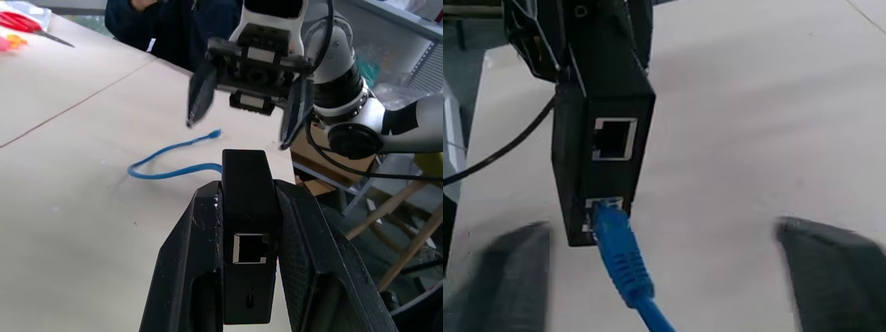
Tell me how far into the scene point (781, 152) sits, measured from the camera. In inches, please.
Looks like 14.4 in.

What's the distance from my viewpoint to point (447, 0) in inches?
Its depth is about 7.0 in.

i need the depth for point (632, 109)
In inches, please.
Roughly 5.3 in from the viewpoint.

